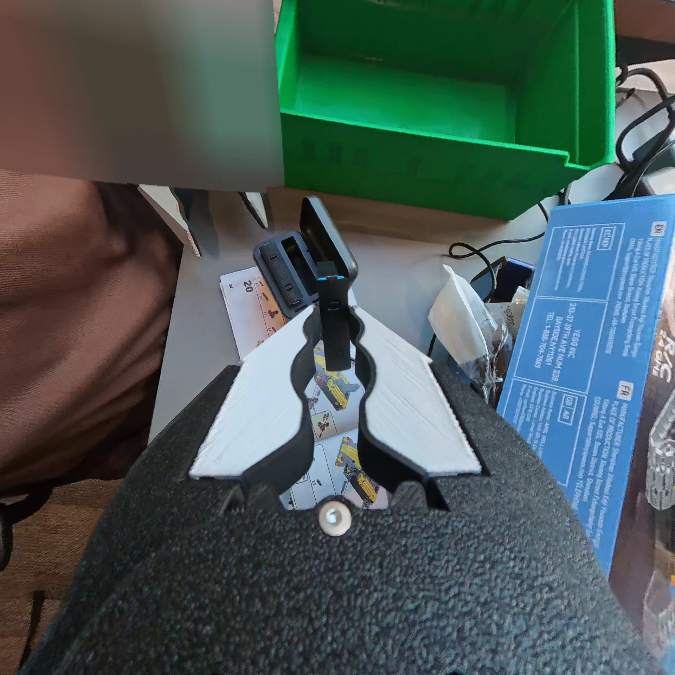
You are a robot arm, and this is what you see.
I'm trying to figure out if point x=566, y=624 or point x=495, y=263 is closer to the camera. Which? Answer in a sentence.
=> Point x=566, y=624 is in front.
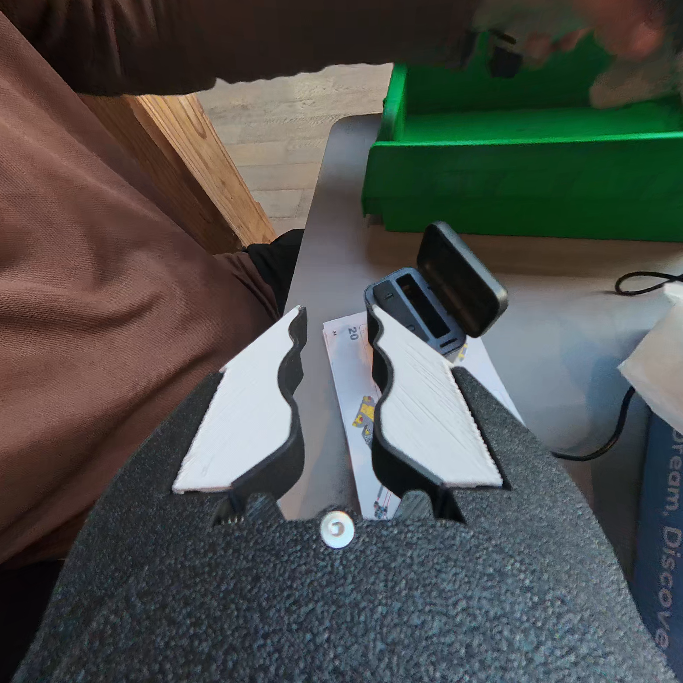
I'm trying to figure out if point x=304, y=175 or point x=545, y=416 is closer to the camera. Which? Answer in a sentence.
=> Point x=545, y=416 is in front.
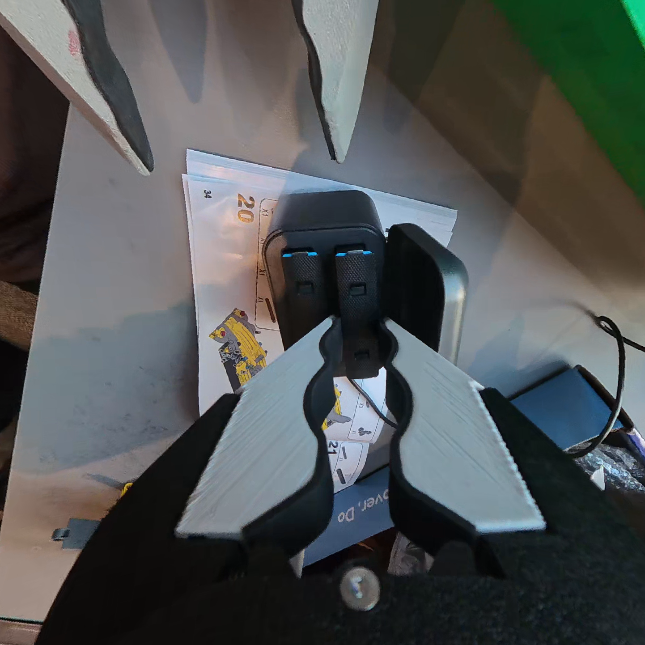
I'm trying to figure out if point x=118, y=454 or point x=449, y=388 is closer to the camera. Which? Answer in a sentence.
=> Point x=449, y=388 is in front.
